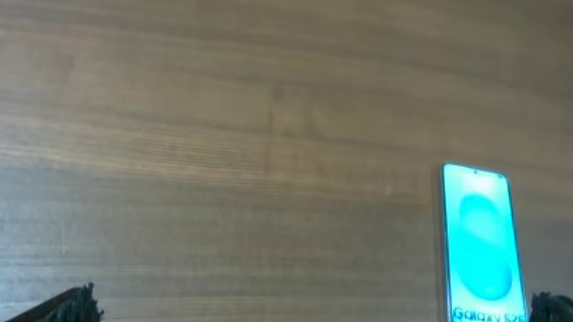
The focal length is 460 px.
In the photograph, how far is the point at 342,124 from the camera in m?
0.416

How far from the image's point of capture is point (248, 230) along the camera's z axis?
352 millimetres

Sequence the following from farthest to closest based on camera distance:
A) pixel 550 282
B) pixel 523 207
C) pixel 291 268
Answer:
pixel 523 207 → pixel 550 282 → pixel 291 268

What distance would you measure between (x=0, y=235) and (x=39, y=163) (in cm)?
5.5

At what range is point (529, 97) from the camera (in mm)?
490

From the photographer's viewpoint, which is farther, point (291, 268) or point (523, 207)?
point (523, 207)

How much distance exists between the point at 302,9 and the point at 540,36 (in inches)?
12.07

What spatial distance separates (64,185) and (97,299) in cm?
8.5

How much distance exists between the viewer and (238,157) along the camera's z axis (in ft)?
1.242

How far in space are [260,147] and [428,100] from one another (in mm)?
183

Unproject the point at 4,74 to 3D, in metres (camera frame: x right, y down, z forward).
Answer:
(-0.214, -0.066, 0.368)

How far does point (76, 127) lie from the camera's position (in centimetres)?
36.1

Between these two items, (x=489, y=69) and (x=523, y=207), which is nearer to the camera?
(x=523, y=207)

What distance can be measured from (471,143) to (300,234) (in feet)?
0.664

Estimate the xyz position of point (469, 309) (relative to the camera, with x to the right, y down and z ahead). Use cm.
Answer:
(14.4, 11.7, 35.3)

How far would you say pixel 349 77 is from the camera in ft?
1.457

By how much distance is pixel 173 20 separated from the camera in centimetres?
42.8

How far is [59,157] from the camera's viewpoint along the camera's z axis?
34.8 centimetres

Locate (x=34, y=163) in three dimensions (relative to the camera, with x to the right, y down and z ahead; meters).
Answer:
(-0.178, 0.001, 0.342)

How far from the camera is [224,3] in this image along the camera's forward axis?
0.451 meters

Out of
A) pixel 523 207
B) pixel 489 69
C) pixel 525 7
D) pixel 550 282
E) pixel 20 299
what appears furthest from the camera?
pixel 525 7

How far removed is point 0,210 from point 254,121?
0.191m

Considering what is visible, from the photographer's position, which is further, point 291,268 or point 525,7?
point 525,7
